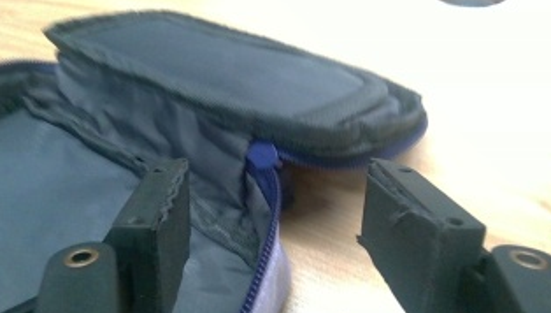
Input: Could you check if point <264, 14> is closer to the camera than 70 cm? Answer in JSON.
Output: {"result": true}
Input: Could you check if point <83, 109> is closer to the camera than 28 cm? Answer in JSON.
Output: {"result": true}
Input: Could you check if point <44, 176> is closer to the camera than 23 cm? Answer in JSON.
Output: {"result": true}
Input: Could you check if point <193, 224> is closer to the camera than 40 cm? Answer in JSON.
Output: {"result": true}
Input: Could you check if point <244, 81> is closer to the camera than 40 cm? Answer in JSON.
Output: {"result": true}
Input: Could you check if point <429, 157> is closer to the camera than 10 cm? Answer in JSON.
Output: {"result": false}
